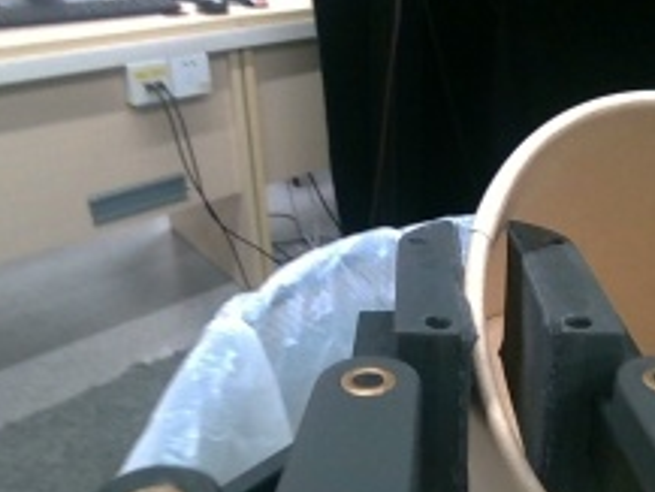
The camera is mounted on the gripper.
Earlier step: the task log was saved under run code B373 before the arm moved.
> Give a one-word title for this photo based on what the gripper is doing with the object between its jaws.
Gripping
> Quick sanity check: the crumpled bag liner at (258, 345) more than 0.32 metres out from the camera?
no
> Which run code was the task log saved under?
The task log was saved under run code B373.
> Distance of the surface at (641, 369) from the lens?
0.07 metres
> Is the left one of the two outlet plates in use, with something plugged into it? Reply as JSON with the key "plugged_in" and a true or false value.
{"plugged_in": true}
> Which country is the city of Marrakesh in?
Marrakesh is in Morocco.
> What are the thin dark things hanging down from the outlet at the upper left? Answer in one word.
Cables
